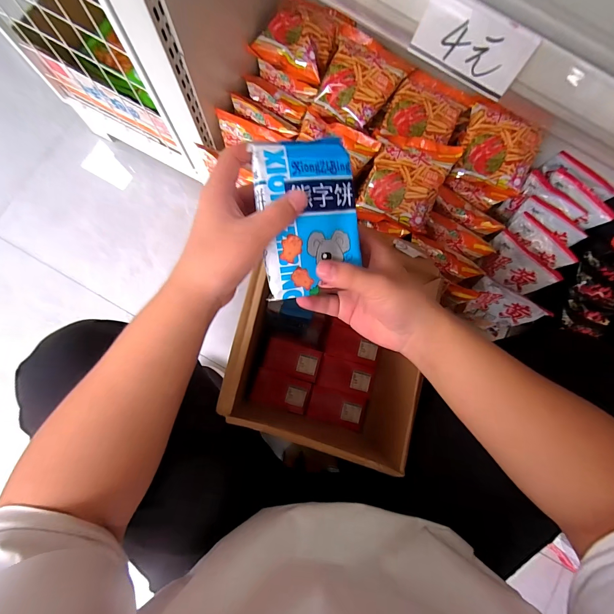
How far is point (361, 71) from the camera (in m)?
0.535
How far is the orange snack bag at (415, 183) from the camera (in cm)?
54.1
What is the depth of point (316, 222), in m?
0.277
